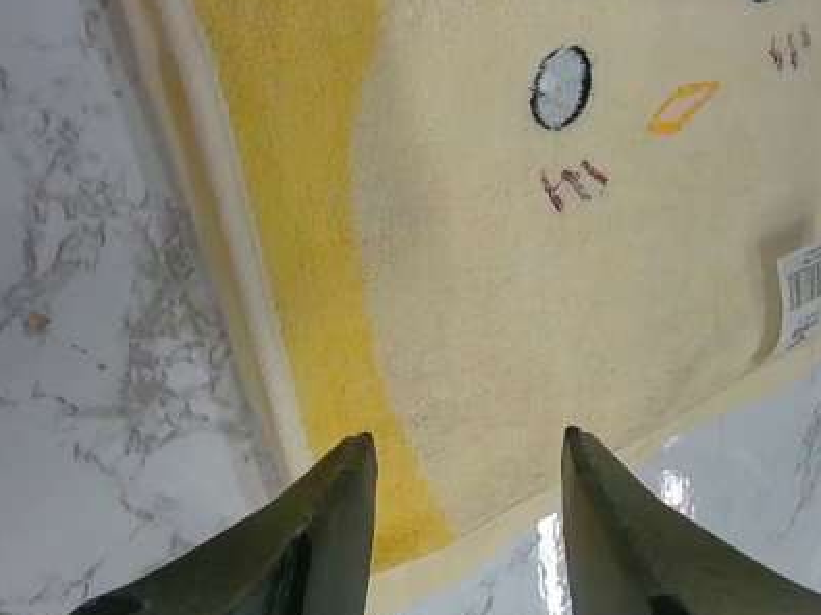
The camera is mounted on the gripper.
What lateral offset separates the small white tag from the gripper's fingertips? right: 11.6 cm
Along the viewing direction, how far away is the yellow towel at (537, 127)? 20.1 cm
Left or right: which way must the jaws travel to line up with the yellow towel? right
